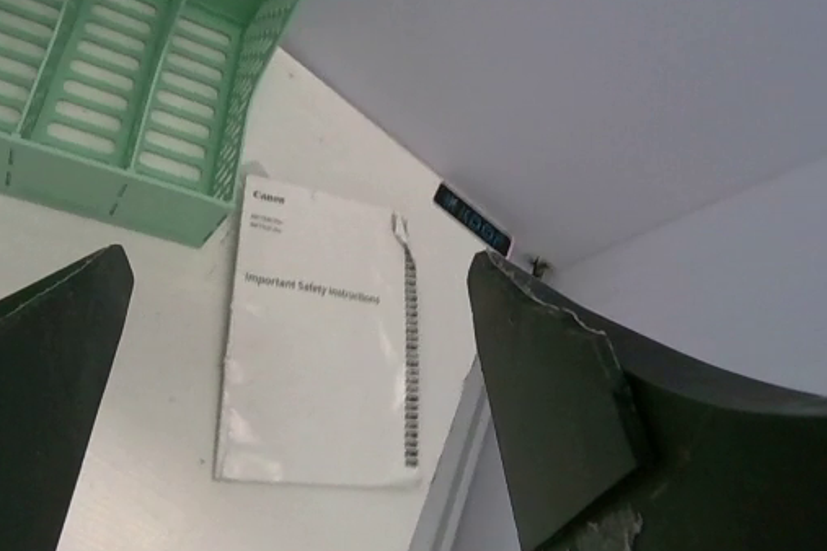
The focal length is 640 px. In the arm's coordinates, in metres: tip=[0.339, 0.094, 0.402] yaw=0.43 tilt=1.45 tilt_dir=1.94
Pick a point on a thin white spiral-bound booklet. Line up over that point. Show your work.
Thin white spiral-bound booklet: at (318, 408)
Spot straight below the gripper: (74, 470)
Offset right in the picture ≈ 0.188 m
Offset up in the picture ≈ 0.062 m
Picture right, in the arm's axes = (cos(yaw), sin(yaw)) = (cos(0.43), sin(0.43)) = (0.909, 0.417)
Picture up, in the arm's axes = (-sin(yaw), cos(yaw)) = (-0.417, 0.909)
Move = offset right × picture right + offset up × picture up = 0.188 × (0.909, 0.417) + 0.062 × (-0.417, 0.909) = (0.145, 0.135) m
Goal = tip + move = (0.339, 0.094) + (0.145, 0.135) = (0.484, 0.229) m
Distance to move = √(0.145² + 0.135²) = 0.198 m
Lined up before the move (within 0.02 m)? 0.198 ≥ 0.02, so no
